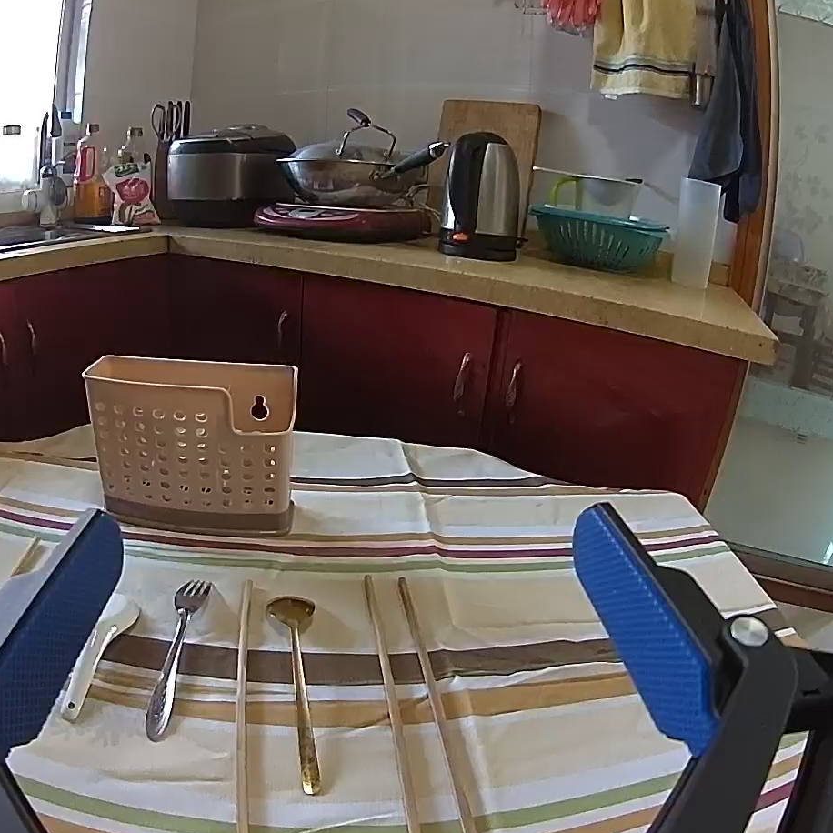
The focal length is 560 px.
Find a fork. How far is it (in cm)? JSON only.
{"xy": [191, 597], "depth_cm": 40.4}
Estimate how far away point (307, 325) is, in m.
1.01
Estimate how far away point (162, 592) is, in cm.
41.0
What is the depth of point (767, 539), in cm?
120.9
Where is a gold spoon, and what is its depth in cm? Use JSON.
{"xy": [293, 613], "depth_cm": 39.9}
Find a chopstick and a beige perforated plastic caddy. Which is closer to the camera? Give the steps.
Chopstick: pixel (454, 757), depth ≈ 27.6 cm
Beige perforated plastic caddy: pixel (191, 441), depth ≈ 46.5 cm
Comparison: 27.6 < 46.5
Closer: chopstick
